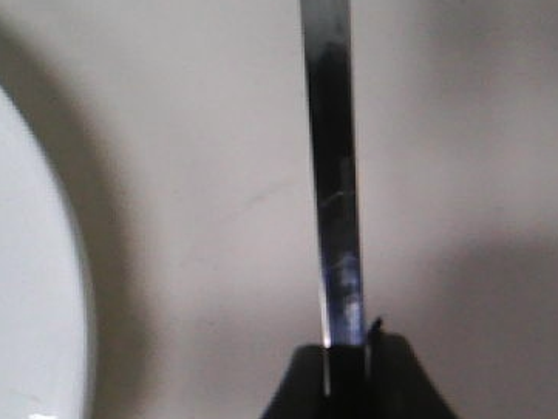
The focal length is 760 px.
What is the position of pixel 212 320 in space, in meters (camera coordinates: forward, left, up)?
(0.180, 0.015, -0.026)

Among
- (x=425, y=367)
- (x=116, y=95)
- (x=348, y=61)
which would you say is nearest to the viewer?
(x=348, y=61)

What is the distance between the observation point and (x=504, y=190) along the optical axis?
0.545ft

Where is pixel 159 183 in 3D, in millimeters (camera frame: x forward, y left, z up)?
(186, 29, 6)

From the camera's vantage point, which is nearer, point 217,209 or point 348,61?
point 348,61

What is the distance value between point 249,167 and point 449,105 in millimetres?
49

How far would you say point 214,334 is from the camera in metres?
0.180

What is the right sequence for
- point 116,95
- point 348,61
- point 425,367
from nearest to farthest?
1. point 348,61
2. point 425,367
3. point 116,95

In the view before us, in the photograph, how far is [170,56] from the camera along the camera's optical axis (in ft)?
0.617

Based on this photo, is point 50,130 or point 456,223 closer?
point 456,223

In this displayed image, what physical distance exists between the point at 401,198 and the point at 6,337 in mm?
99

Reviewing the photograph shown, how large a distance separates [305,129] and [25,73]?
0.074 m

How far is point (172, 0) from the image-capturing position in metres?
0.189

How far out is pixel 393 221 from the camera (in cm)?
17.2

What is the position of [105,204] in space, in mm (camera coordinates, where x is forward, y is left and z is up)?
(189, 42, 1)

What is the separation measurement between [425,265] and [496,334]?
0.021 metres

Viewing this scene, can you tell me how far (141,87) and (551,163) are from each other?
9.9 cm

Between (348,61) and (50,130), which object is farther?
(50,130)

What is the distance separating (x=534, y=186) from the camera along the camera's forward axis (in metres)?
0.165

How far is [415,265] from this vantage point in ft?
0.557

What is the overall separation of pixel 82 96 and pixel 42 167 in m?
0.022

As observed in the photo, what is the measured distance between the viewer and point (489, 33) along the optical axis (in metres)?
0.169

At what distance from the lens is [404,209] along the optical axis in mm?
171
